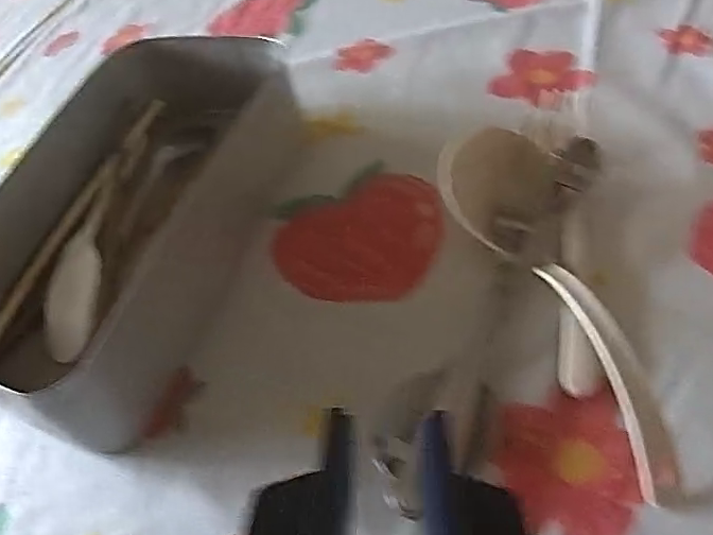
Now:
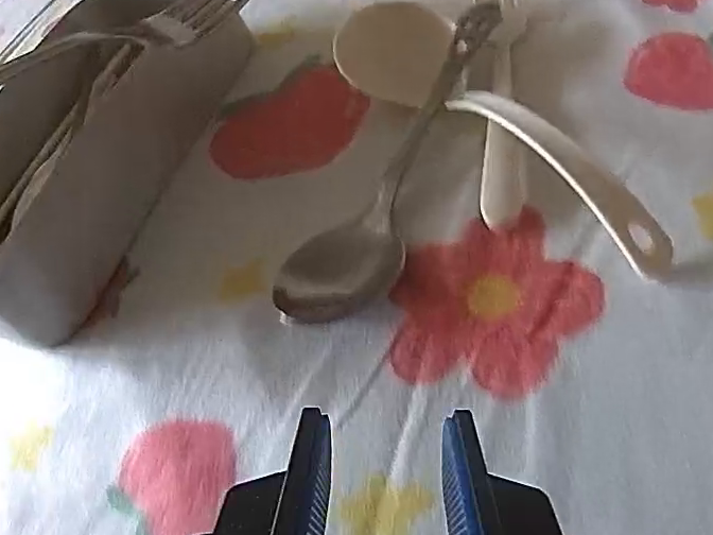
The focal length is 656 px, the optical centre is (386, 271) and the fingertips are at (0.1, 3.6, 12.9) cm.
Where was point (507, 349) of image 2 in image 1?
[591, 512]
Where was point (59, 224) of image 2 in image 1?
[130, 345]
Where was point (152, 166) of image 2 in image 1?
[215, 272]
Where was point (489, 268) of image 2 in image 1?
[572, 433]
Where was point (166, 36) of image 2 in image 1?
[239, 127]
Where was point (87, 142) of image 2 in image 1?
[170, 267]
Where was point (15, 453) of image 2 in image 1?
out of view
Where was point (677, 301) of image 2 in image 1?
out of view
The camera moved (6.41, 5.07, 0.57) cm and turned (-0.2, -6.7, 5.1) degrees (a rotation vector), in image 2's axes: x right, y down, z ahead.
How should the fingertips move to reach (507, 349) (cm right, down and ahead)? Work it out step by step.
Same point in image 1: (591, 512)
Lens distortion: too large to triangulate
Estimated depth: about 18.6 cm
Right of the camera = (x - centre x) * depth / focal length = (507 - 386) * 18.6 / 656 = 3.4 cm
Down from the camera = (y - centre y) * depth / focal length = (349 - 271) * 18.6 / 656 = 2.2 cm
Offset = (right, down, depth) - fingertips = (3.4, 2.2, 18.6) - (0.1, 3.6, 12.9) = (3.3, -1.4, 5.7) cm
Is that point where the fingertips would close? no
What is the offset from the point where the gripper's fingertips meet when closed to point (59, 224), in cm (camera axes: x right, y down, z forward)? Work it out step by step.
Same point in image 1: (130, 345)
Lens distortion: too large to triangulate
Estimated depth: about 23.3 cm
Right of the camera: about -12.7 cm
Down from the camera: about -1.8 cm
Offset = (right, down, depth) - fingertips = (-12.7, -1.8, 23.3) - (0.1, 3.6, 12.9) = (-12.8, -5.4, 10.4) cm
Is that point where the fingertips would close? no
